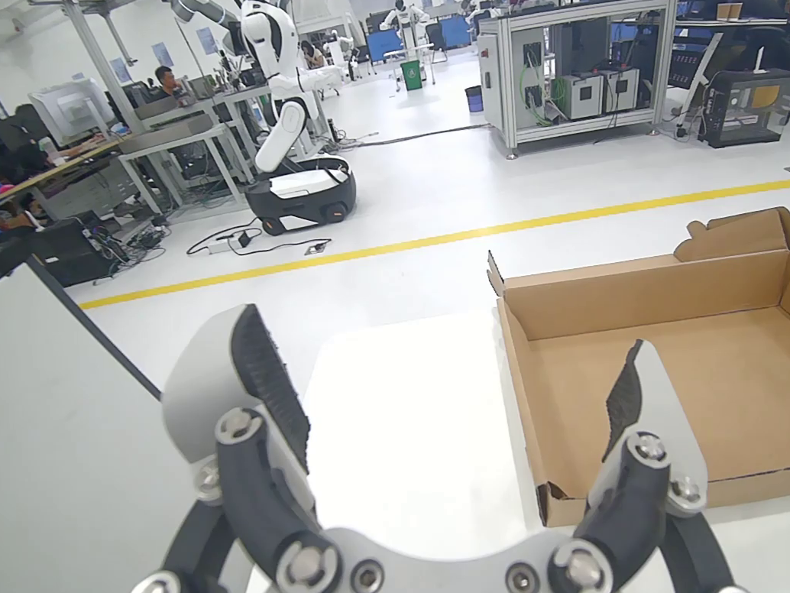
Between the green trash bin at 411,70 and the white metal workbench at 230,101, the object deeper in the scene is the green trash bin.
